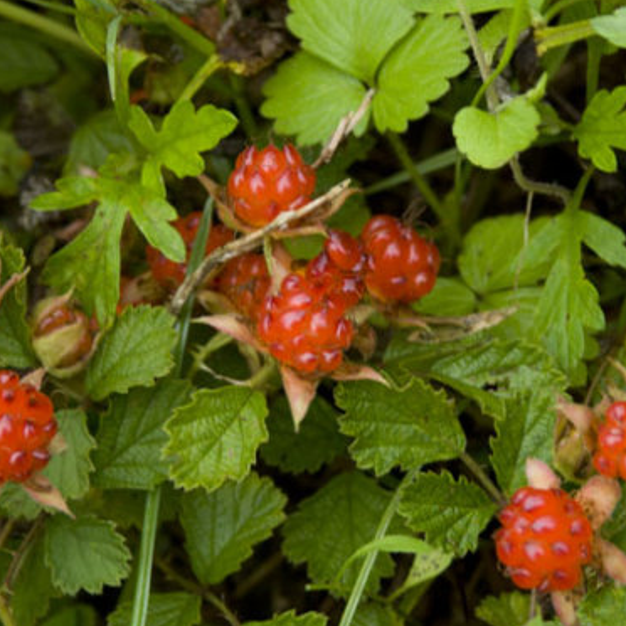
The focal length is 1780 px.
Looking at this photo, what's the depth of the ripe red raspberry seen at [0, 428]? 232 millimeters
